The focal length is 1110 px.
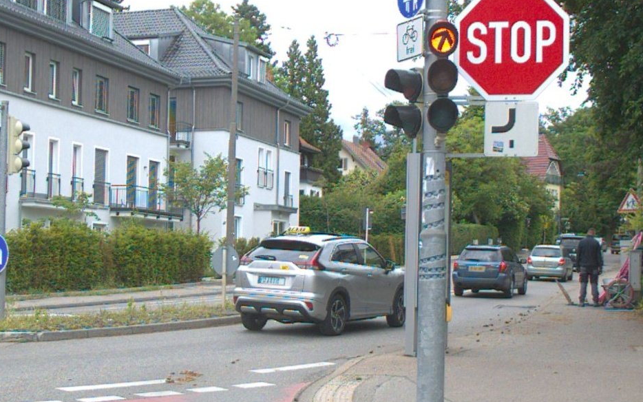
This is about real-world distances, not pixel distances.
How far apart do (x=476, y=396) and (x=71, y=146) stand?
36089 millimetres

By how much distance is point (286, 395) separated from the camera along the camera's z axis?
459 inches

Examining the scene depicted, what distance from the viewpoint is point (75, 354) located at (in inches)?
585

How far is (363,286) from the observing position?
19632 millimetres

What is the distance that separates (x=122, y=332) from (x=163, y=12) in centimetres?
5141

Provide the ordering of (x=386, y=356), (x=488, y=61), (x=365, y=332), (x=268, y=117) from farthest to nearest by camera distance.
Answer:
(x=268, y=117) → (x=365, y=332) → (x=386, y=356) → (x=488, y=61)

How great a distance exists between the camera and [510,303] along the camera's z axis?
1188 inches

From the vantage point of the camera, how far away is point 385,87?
933 centimetres

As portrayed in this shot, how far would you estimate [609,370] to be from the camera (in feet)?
44.1

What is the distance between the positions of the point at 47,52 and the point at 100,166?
596 cm

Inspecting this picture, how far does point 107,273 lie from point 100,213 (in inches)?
510

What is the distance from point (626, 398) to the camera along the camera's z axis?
37.3ft

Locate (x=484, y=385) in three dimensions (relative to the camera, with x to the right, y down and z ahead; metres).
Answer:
(1.77, 1.92, 12.25)

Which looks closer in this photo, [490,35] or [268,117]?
[490,35]

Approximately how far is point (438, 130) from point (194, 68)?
52.5 meters

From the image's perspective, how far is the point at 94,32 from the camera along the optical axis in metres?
49.0

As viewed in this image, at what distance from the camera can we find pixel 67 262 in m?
33.1

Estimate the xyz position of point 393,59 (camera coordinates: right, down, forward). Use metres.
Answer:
(0.58, -1.10, 9.18)

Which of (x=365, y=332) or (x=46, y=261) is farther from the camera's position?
(x=46, y=261)

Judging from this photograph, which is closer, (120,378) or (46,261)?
(120,378)

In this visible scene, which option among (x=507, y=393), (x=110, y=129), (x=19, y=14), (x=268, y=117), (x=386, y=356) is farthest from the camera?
(x=268, y=117)

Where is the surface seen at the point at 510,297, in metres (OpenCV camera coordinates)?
(5.58, 2.73, 33.33)

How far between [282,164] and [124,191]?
19085 mm
